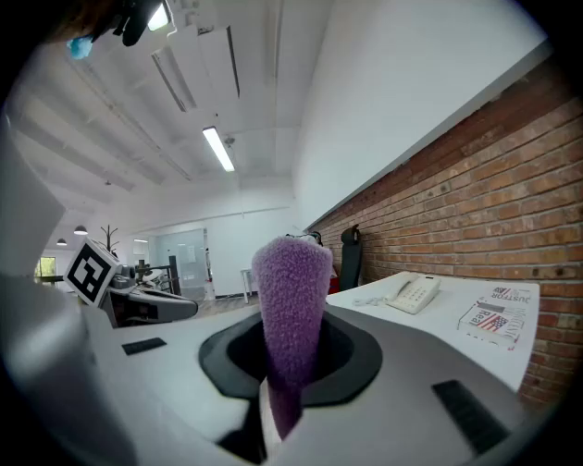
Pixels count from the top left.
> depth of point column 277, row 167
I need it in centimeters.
The depth is 350cm.
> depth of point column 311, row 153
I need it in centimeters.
The depth is 194cm.
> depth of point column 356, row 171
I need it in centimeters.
The depth is 99cm.
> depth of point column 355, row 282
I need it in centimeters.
The depth is 100cm.
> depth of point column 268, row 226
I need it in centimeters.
The depth is 359cm.
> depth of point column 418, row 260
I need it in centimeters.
The depth is 67cm.
